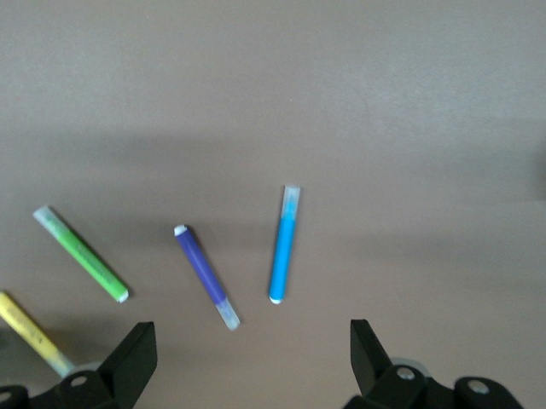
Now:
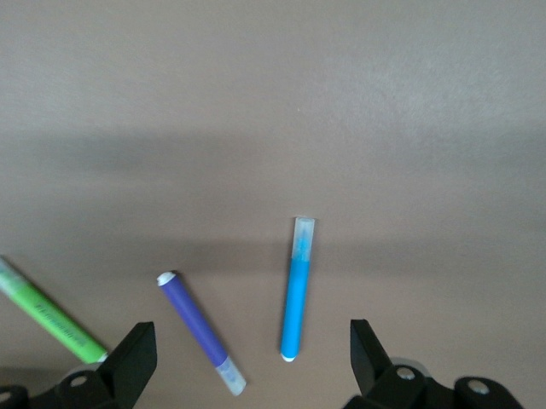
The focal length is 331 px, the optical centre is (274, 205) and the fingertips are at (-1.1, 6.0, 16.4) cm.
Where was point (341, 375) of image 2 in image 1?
[319, 318]
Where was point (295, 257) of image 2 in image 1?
[283, 217]
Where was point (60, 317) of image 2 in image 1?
[94, 259]
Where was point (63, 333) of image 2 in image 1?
[96, 272]
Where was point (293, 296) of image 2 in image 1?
[281, 249]
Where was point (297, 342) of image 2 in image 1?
[283, 288]
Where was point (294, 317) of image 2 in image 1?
[281, 266]
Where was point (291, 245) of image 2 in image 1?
[281, 207]
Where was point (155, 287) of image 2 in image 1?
[171, 237]
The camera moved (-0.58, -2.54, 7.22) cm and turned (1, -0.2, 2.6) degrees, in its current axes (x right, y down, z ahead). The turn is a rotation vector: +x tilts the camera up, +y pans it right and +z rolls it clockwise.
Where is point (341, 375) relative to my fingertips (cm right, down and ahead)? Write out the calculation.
Same point in image 1: (319, 318)
Lens distortion: small
With the camera's turn undone = (319, 318) rotated by (-1, 0.2, -2.6) degrees = (326, 322)
Parallax in y = 322 − 375 = -53 px
Pixels from centre = 322 − 205 = 117 px
Depth = (focal length × move down − pixels from centre × move ahead) ÷ parallax = (331 × (-2.54) − 117 × 7.22) ÷ (-53) = (-840.74 − 844.74) ÷ (-53) = -1685.48 ÷ (-53) = 31.8 cm
Right of the camera = (x − centre x) × depth ÷ focal length = (341 − 274) × 31.8 ÷ 331 = 6.4 cm
Down from the camera = (y − centre y) × depth ÷ focal length = (375 − 205) × 31.8 ÷ 331 = 16.3 cm
From the fingertips = (right, down, depth) − fingertips = (6.4, 16.3, 31.8) − (-1.1, 6.0, 16.4) = (7.5, 10.3, 15.4) cm
Would the fingertips close on that exact spot? no
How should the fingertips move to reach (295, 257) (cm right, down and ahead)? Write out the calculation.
Same point in image 1: (283, 217)
Lens distortion: small
With the camera's turn undone = (283, 217) rotated by (-1, 0.2, -2.6) degrees = (285, 222)
Parallax in y = 222 − 257 = -35 px
Pixels from centre = 222 − 205 = 17 px
Depth = (focal length × move down − pixels from centre × move ahead) ÷ parallax = (331 × (-2.54) − 17 × 7.22) ÷ (-35) = (-840.74 − 122.74) ÷ (-35) = -963.48 ÷ (-35) = 27.5 cm
Right of the camera = (x − centre x) × depth ÷ focal length = (295 − 274) × 27.5 ÷ 331 = 1.7 cm
Down from the camera = (y − centre y) × depth ÷ focal length = (257 − 205) × 27.5 ÷ 331 = 4.3 cm
From the fingertips = (right, down, depth) − fingertips = (1.7, 4.3, 27.5) − (-1.1, 6.0, 16.4) = (2.8, -1.7, 11.1) cm
Would the fingertips close on that exact spot? no
